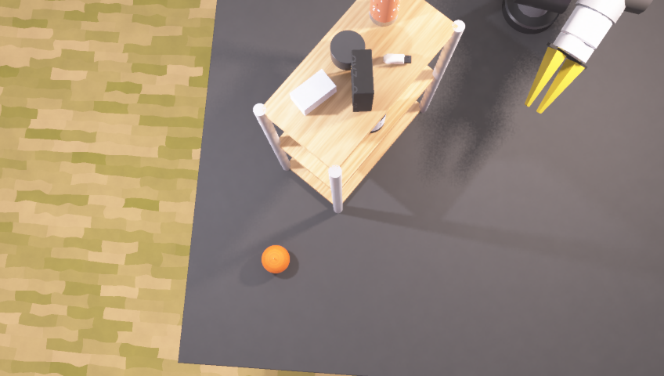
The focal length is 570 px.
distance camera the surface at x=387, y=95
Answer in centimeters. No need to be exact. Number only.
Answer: 92
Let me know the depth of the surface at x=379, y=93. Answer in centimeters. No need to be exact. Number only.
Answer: 92
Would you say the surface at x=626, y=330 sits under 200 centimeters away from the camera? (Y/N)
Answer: Y
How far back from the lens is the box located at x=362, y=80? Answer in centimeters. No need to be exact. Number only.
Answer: 83
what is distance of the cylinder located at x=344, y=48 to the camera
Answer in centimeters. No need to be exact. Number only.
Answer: 90
